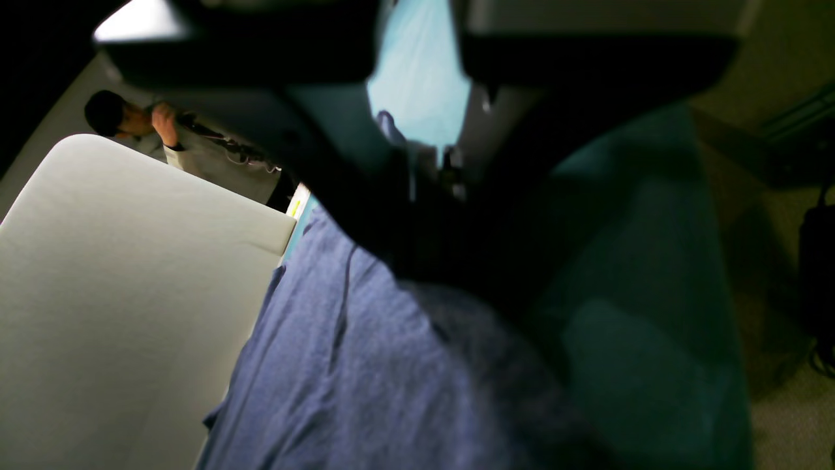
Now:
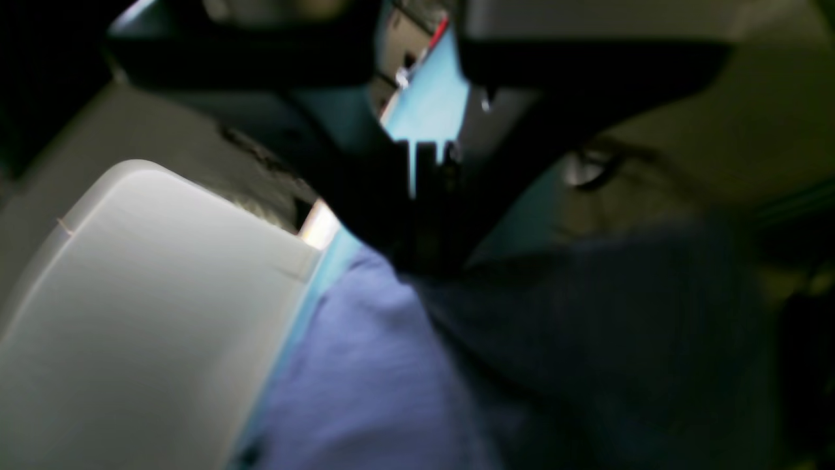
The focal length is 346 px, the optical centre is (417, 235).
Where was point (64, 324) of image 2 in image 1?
out of view
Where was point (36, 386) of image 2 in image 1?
out of view
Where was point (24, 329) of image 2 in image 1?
out of view
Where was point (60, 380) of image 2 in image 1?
out of view
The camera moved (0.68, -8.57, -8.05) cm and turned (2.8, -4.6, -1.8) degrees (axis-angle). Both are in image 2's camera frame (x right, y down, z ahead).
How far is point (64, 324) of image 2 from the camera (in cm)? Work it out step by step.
Same point in image 1: out of view, so can't triangulate
Depth by eye ≈ 65.7 cm
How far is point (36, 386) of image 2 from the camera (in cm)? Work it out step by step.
Same point in image 1: out of view, so can't triangulate
Depth by eye ≈ 59.6 cm
